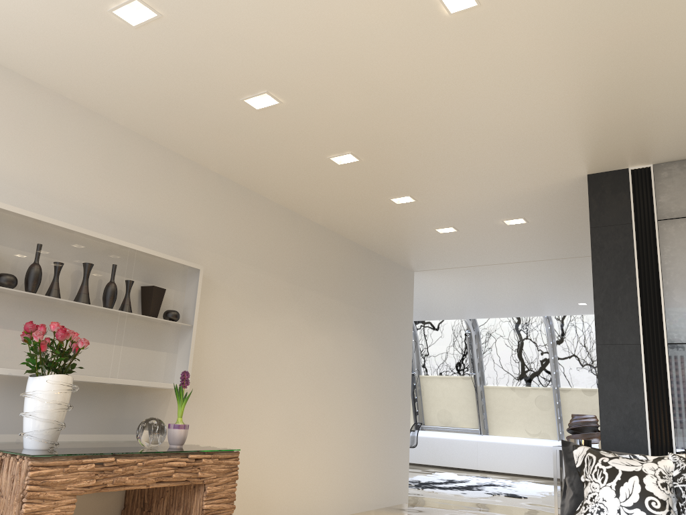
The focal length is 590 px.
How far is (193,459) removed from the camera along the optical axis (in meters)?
3.50

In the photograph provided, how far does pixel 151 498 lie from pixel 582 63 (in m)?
3.65

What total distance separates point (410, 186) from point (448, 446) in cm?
884

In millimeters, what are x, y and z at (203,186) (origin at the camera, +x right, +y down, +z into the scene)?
(-1133, -582, 4843)

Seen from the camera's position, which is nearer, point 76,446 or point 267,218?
point 76,446

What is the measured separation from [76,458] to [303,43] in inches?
94.1

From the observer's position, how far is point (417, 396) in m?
13.2

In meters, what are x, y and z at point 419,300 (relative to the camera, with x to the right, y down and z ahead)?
(1.27, 0.71, 9.90)

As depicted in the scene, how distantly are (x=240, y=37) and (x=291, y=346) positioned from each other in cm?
318

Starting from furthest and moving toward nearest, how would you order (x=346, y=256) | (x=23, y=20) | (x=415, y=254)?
(x=415, y=254), (x=346, y=256), (x=23, y=20)

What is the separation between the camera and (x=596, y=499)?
3.27 m

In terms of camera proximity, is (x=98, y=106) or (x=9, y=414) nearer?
(x=9, y=414)

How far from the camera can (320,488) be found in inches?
228

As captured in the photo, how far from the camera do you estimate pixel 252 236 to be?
5.29 metres

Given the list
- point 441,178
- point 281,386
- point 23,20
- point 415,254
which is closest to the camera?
point 23,20

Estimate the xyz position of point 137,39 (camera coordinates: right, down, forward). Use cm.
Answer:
(-111, -117, 321)

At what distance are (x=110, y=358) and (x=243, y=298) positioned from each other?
1500 mm

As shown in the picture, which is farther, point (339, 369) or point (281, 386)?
point (339, 369)

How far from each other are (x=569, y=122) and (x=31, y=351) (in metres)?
3.53

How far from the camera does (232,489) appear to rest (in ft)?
12.3

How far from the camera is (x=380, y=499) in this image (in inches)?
264

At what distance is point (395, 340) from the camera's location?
737 centimetres

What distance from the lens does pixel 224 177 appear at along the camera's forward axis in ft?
16.6
